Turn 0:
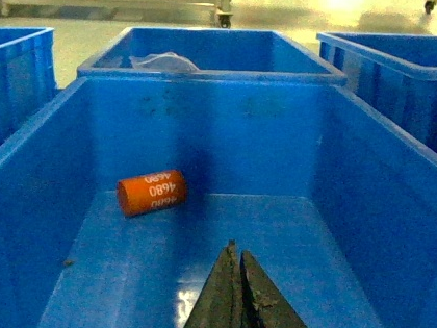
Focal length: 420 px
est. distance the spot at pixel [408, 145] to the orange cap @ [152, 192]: 28.8cm.
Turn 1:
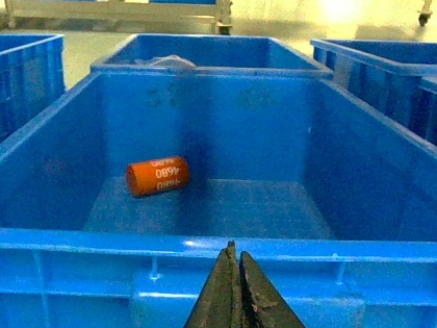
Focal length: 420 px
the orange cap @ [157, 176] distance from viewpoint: 56.3cm.
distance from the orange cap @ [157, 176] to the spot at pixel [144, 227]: 8.3cm.
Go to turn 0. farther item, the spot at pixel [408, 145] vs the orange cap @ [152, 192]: The orange cap @ [152, 192].
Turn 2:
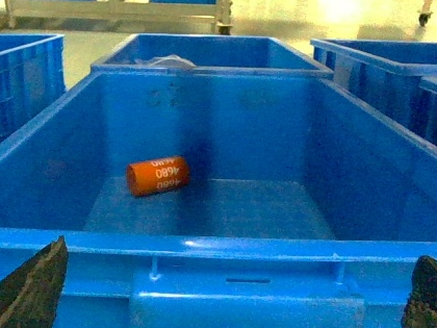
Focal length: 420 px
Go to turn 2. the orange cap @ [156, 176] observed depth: 56.0cm.
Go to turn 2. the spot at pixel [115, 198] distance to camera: 55.5cm.
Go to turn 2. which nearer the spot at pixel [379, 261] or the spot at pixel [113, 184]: The spot at pixel [379, 261].
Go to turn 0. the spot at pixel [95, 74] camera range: 51.1cm.
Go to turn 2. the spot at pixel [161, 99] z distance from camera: 57.8cm.
